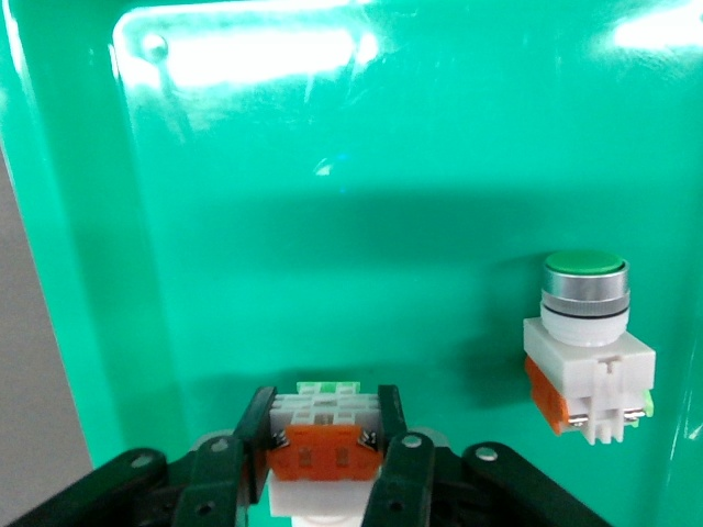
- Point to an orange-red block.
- [326, 452]
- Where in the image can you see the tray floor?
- [331, 165]
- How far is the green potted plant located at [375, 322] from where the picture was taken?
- No green potted plant visible.
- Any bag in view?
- No.
